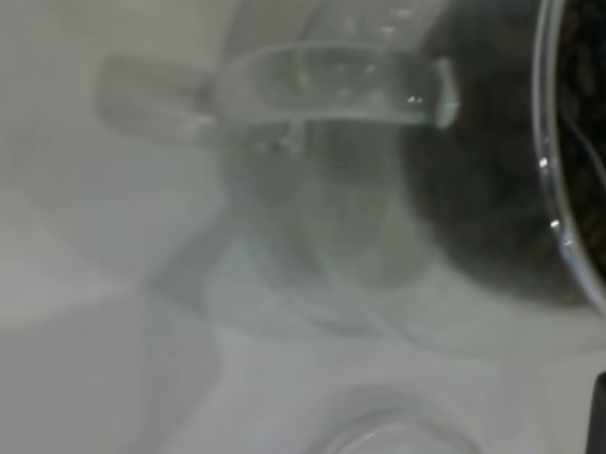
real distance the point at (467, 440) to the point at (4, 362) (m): 0.144
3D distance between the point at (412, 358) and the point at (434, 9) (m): 0.102
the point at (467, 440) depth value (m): 0.258
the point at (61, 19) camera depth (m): 0.181
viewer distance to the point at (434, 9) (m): 0.253
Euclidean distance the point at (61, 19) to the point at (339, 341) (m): 0.103
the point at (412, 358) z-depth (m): 0.244
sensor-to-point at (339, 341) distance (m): 0.226
